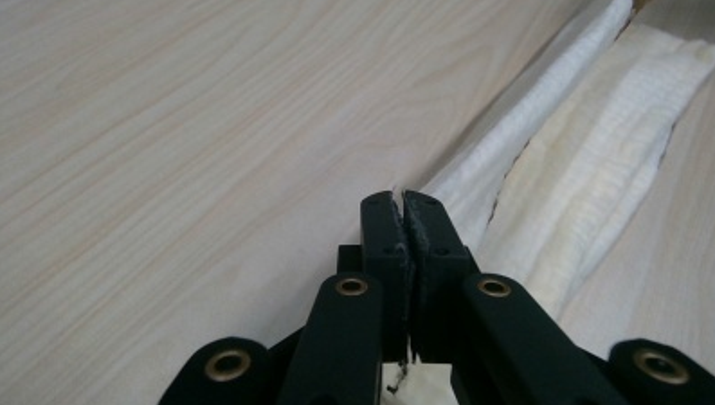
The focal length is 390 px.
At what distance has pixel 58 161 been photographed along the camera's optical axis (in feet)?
0.662

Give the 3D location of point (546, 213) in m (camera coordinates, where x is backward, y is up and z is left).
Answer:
(-0.193, -0.005, -0.094)

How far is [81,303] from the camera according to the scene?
0.165 m

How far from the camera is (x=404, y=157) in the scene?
209 millimetres

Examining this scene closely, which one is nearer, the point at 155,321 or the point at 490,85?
the point at 155,321

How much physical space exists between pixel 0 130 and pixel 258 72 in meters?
0.140

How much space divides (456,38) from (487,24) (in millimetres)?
30

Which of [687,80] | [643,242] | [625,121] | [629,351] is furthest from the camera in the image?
[687,80]

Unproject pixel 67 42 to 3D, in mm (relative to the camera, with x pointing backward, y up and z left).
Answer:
(-250, 102, 185)

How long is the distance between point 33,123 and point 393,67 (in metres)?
0.206

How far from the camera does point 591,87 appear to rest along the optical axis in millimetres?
241

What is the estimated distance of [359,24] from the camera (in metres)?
0.267

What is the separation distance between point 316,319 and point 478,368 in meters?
0.030

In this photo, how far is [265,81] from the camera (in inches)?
9.27

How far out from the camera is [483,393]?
65 mm

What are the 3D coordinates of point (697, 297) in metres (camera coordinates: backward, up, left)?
(-0.172, -0.043, -0.153)

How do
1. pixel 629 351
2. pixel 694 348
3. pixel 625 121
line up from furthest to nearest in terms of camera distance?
pixel 625 121 → pixel 694 348 → pixel 629 351

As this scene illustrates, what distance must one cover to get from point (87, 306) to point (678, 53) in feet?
1.228

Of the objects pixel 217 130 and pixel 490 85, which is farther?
pixel 490 85

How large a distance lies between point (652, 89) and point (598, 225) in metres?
0.119

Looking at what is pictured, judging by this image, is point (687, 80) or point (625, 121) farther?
point (687, 80)

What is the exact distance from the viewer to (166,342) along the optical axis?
6.22 inches

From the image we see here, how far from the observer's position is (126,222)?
0.606ft
